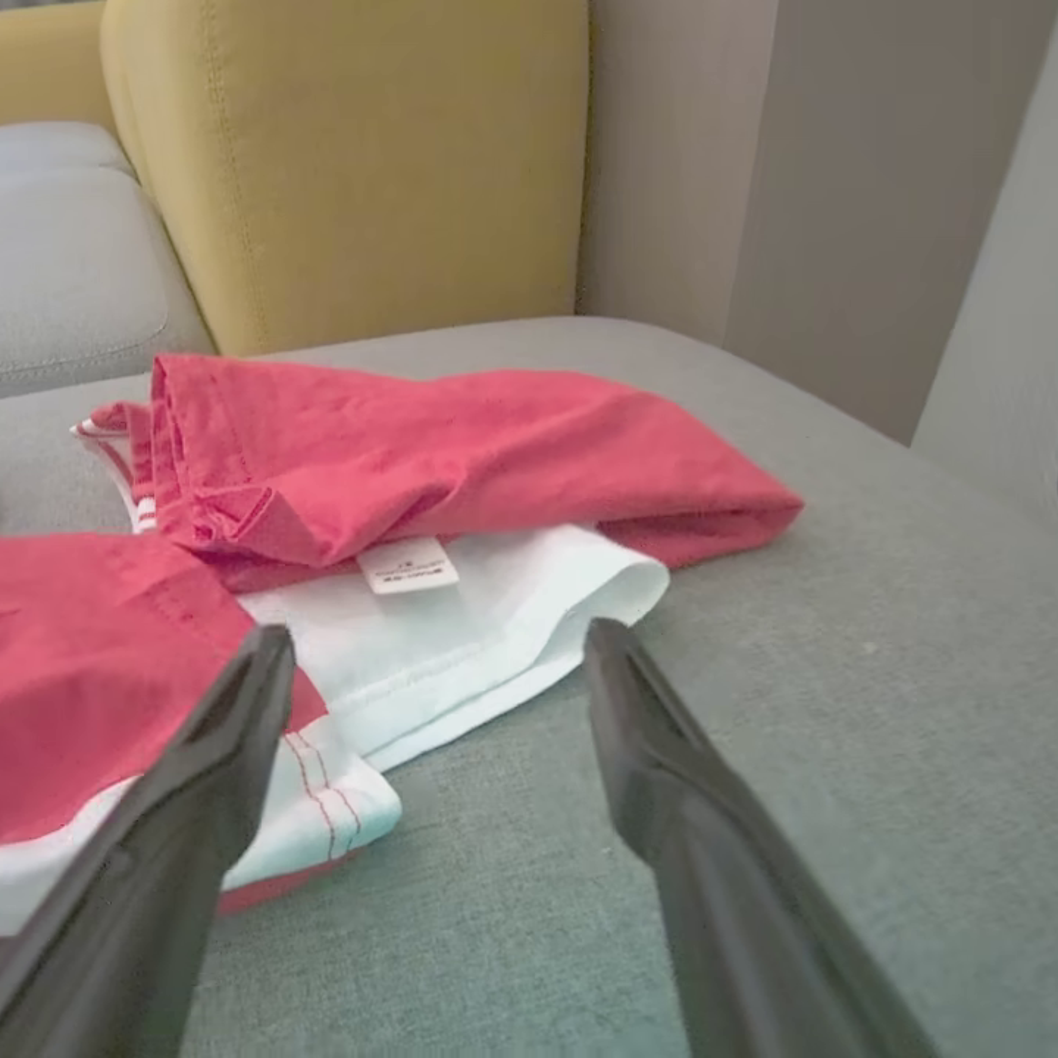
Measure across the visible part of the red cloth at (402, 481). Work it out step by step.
Physical size ≈ 23.4 cm
Edges: (126, 469), (800, 499)
Apparent size = √((800 − 126)² + (499 − 469)²) = 675 px
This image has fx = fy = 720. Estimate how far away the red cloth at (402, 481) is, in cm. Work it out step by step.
Distance = focal length × physical size ÷ apparent size = 720 × 23.4 ÷ 675 = 25.0 cm
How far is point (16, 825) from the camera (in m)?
0.15
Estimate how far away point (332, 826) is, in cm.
15.8
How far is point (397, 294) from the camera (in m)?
0.57
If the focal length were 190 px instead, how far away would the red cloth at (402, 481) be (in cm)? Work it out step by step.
Distance = focal length × physical size ÷ apparent size = 190 × 23.4 ÷ 675 = 6.6 cm
